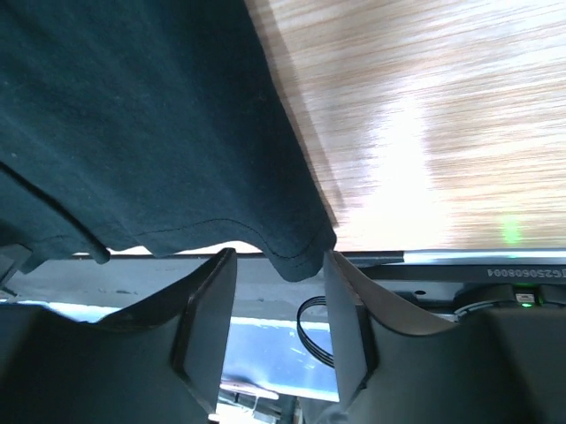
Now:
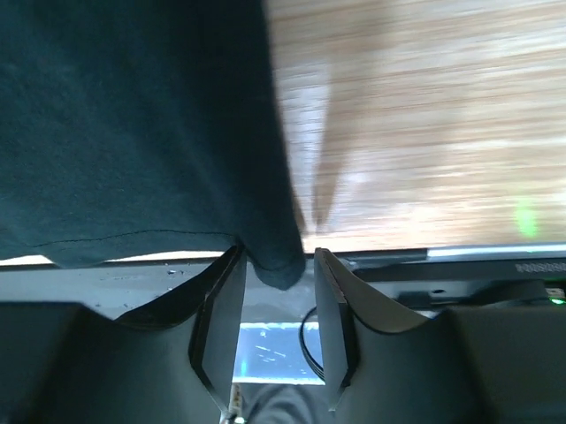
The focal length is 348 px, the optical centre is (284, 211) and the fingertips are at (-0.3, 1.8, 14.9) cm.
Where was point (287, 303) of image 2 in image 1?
[298, 300]
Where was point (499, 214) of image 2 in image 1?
[485, 221]
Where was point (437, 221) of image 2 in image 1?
[428, 226]
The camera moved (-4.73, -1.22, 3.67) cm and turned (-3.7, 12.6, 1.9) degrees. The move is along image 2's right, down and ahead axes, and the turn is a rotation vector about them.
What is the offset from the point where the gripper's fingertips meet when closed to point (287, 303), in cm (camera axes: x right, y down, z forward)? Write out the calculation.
Match in image 1: (298, 300)
Lens distortion: small
With the camera's turn undone = (298, 300) rotated by (3.7, -12.6, -1.9) degrees = (224, 278)
Parallax in x = 224 - 287 = -63 px
Pixels from centre = 224 - 284 = -60 px
Depth = (focal length * move right - pixels from centre * move ahead) / parallax = (348 * (-4.73) - (-60) * 3.67) / (-63) = (-1646.04 - (-220.2)) / (-63) = -1425.84 / (-63) = 22.6 cm
Right of the camera = (x - centre x) * depth / focal length = (287 - 284) * 22.6 / 348 = 0.2 cm
Down from the camera = (y - centre y) * depth / focal length = (303 - 211) * 22.6 / 348 = 6.0 cm
From the fingertips = (right, down, depth) - fingertips = (0.2, 6.0, 22.6) - (-0.3, 1.8, 14.9) = (0.5, 4.2, 7.7) cm
Between the fingers? no
